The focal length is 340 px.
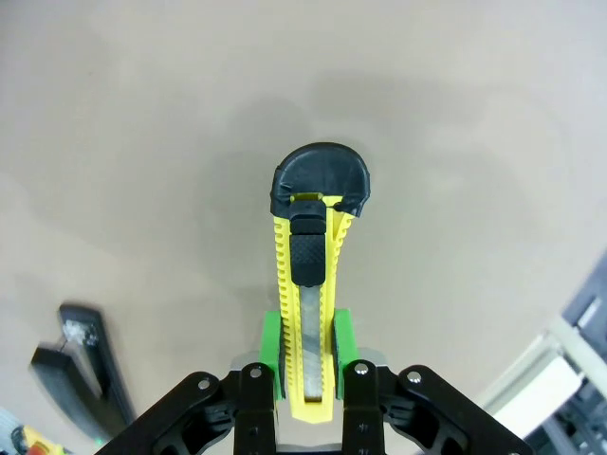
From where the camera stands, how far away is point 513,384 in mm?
573

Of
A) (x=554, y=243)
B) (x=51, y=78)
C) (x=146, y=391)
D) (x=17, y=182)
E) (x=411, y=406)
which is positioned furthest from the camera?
(x=146, y=391)

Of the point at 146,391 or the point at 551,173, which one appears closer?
the point at 551,173

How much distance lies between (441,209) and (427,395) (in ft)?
0.334

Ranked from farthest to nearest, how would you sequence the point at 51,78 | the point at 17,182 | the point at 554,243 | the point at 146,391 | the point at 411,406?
the point at 146,391 > the point at 554,243 > the point at 17,182 > the point at 51,78 > the point at 411,406

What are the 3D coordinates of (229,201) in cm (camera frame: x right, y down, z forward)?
(-3.5, -1.6, 16.0)

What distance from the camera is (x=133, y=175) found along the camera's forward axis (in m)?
0.153

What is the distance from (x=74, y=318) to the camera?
17.7cm

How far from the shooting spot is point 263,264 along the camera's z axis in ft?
0.570

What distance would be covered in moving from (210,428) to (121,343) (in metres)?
0.134

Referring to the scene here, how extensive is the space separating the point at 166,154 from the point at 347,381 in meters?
0.125

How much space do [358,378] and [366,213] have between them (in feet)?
0.282

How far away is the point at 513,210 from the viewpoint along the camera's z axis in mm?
166

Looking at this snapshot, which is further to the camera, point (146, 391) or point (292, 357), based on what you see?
point (146, 391)

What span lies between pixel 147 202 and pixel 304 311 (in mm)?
94

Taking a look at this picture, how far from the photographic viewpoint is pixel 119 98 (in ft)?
0.450

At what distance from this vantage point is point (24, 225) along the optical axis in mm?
160

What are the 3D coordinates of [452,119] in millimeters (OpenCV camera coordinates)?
(70, -55, 146)

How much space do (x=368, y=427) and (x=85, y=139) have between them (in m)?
0.173

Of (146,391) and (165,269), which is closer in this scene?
(165,269)

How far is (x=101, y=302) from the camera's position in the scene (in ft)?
0.596

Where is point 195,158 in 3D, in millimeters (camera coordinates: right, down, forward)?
(-50, -35, 151)

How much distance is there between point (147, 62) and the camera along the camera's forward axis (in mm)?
131
